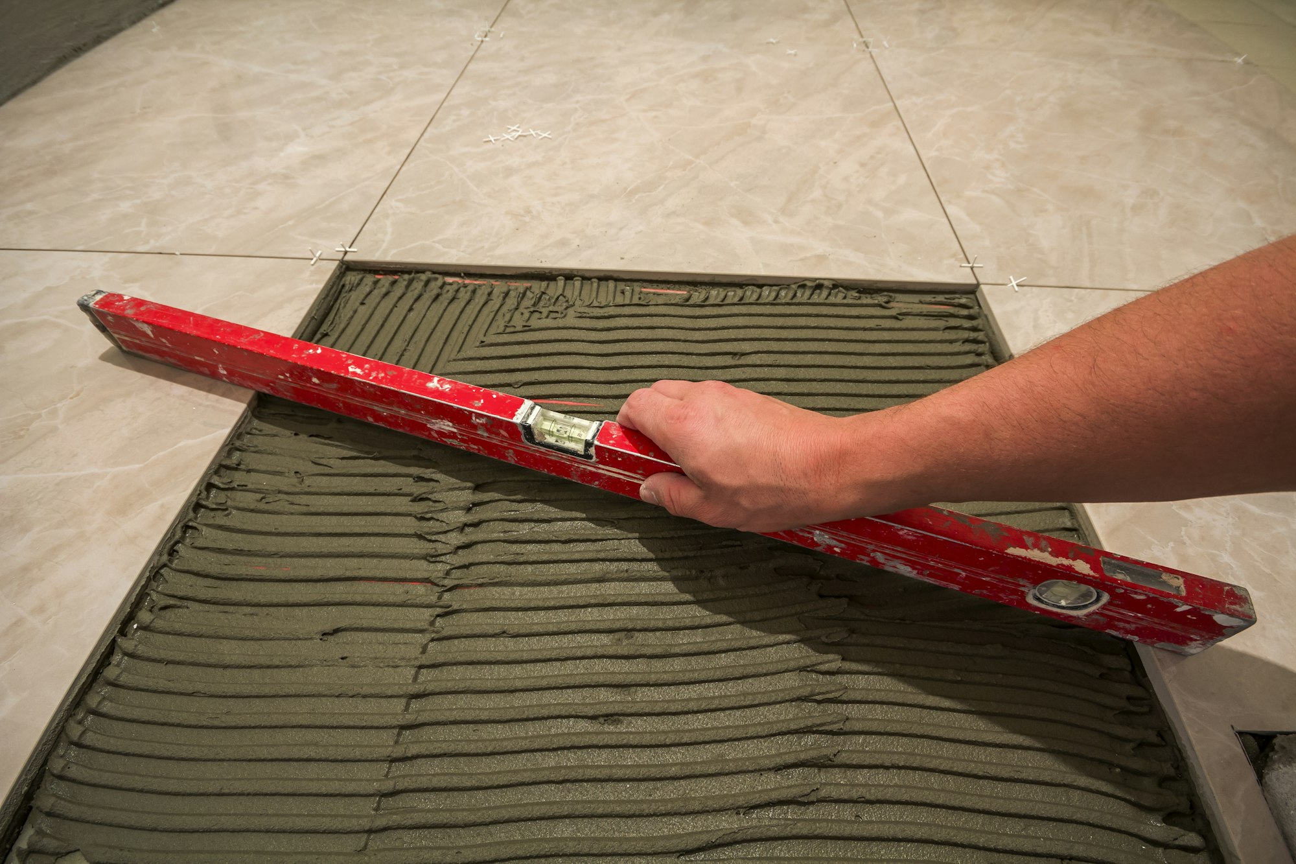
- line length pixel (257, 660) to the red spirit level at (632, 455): 27.3 cm
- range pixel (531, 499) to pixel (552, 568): 5.8 cm
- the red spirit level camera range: 47.8 cm
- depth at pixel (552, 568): 50.3 cm
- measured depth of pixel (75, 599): 49.0 cm
